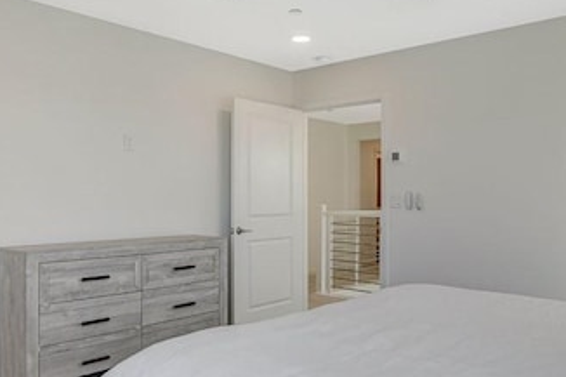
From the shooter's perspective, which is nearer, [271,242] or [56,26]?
[56,26]

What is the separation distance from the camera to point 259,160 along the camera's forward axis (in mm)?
4613

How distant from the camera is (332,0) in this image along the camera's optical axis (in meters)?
3.29

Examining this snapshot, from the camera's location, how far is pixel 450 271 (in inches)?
157

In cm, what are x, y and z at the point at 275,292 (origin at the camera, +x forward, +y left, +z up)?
(475, 7, -95)

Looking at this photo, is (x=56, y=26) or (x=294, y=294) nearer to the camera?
(x=56, y=26)

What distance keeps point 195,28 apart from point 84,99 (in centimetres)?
96

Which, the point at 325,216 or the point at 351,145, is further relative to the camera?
the point at 351,145

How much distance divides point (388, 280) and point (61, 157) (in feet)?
8.73

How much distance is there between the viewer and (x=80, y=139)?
3.58 metres

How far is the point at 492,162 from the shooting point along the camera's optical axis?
3.80m

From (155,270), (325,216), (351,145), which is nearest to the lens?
(155,270)

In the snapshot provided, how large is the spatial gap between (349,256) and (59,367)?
4.44 metres

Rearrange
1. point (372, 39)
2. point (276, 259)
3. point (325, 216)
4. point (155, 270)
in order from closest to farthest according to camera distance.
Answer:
point (155, 270) < point (372, 39) < point (276, 259) < point (325, 216)

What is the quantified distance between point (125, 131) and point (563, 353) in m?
3.13

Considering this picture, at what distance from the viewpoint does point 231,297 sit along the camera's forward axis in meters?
4.44

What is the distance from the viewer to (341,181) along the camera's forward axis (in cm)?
869

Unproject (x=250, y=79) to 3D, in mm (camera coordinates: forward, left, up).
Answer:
(4782, 289, 998)

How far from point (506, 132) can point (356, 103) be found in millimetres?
1364

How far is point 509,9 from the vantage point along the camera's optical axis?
133 inches

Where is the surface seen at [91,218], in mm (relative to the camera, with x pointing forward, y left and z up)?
(3625, 1322, -204)

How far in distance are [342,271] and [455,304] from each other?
4.59m

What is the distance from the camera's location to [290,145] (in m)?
4.93
